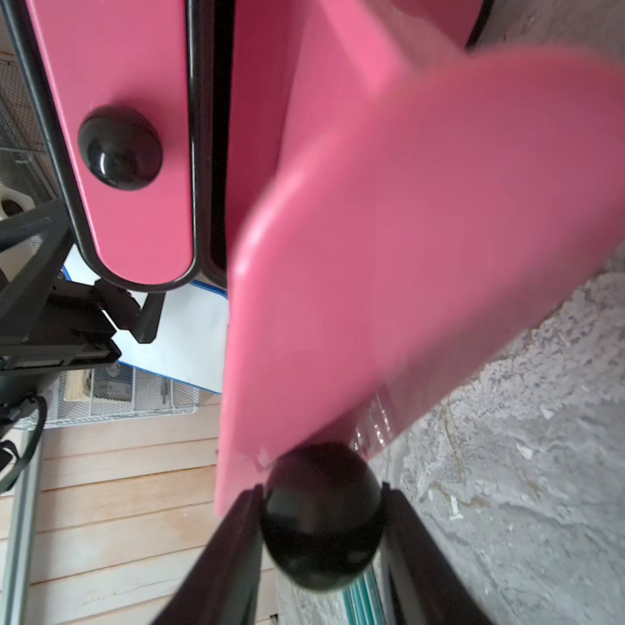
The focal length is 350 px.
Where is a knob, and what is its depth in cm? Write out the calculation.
Pixel: (120, 141)
Opposite edges: (94, 174), (147, 120)
Size in the image = sqrt((147 - 94)^2 + (174 - 120)^2) = 76 px
Actual size ≈ 2.8 cm
Depth = focal length * actual size / size in the image = 350 * 2.8 / 76 = 12.9 cm
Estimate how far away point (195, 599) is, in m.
0.059
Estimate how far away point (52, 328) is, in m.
0.230
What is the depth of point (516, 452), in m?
0.148
